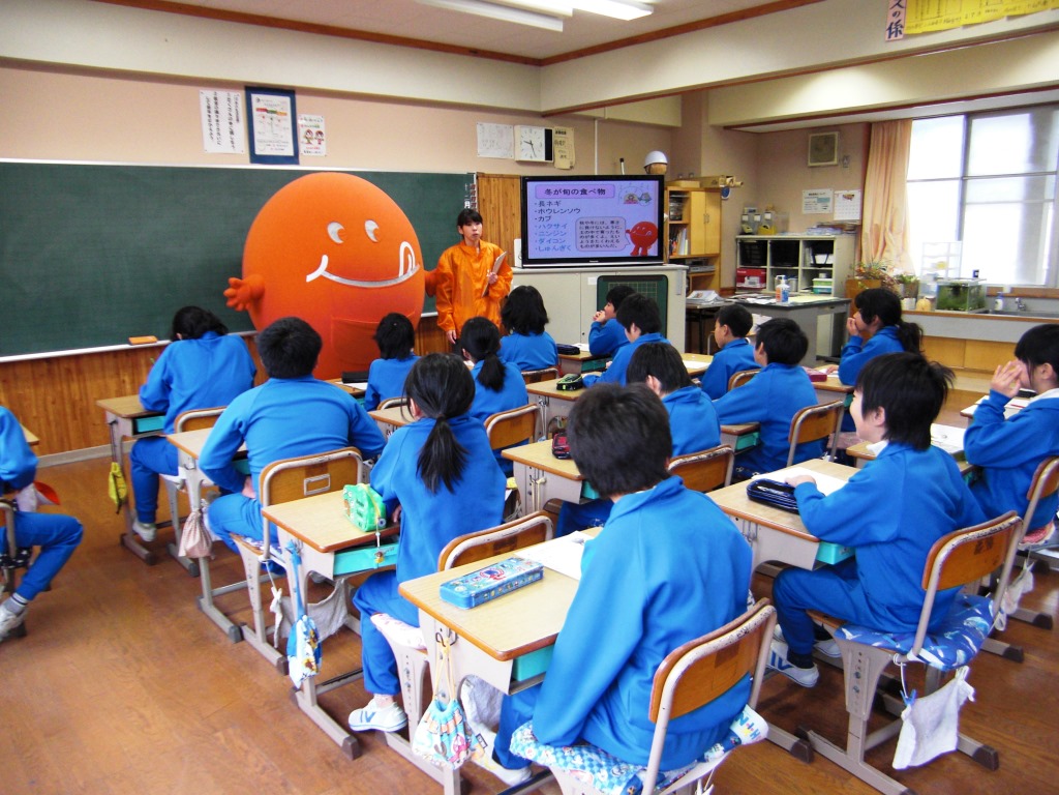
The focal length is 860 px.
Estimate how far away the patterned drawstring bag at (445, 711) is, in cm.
178.4
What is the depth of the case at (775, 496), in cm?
241.3
